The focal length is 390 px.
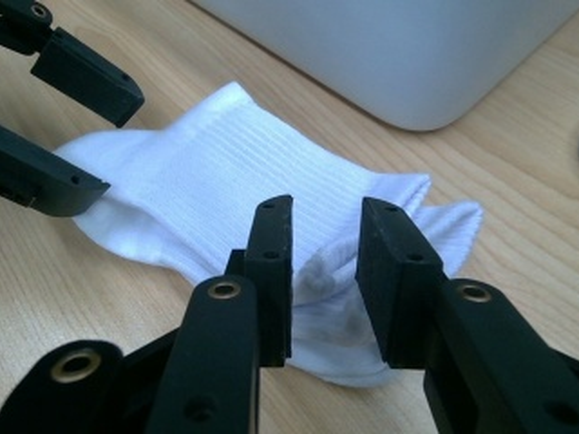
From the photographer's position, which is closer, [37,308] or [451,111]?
[37,308]

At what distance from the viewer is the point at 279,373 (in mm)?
142

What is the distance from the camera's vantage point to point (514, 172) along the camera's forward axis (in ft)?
0.62

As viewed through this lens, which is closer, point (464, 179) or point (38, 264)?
point (38, 264)

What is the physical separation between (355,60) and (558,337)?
14.5 cm

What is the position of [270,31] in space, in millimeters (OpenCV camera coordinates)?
(-10, -103, 217)

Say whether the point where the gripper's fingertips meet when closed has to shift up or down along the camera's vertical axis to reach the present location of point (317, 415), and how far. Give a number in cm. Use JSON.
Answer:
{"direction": "down", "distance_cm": 6.2}

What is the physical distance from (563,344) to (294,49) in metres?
0.18

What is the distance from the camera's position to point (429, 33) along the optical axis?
0.502 ft

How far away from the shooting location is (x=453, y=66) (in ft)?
0.54

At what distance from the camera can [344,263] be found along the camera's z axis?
138mm

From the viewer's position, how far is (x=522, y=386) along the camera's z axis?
47mm

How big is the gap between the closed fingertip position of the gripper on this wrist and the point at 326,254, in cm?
2.4

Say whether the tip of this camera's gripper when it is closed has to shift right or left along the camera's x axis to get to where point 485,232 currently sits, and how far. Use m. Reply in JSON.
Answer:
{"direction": "right", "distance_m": 0.076}

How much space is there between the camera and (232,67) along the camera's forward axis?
0.23m

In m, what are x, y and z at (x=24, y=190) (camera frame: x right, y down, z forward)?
(-0.090, -0.009, 0.134)

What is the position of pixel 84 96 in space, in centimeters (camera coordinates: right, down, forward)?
(-8.9, -5.2, 17.0)

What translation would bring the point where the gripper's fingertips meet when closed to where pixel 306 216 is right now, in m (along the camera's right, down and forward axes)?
(-0.003, -0.007, 0.043)

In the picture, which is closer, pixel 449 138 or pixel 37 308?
pixel 37 308

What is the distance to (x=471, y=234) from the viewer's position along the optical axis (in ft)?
0.53

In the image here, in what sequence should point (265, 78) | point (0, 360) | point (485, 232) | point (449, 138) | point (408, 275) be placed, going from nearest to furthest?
point (408, 275), point (0, 360), point (485, 232), point (449, 138), point (265, 78)

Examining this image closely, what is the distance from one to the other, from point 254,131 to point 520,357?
0.15m

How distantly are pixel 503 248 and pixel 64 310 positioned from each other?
182 millimetres

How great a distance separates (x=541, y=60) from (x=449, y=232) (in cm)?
15.1

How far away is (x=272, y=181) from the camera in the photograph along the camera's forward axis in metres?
0.17

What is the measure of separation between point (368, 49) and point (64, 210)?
14.2cm

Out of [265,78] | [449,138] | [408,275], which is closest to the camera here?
[408,275]
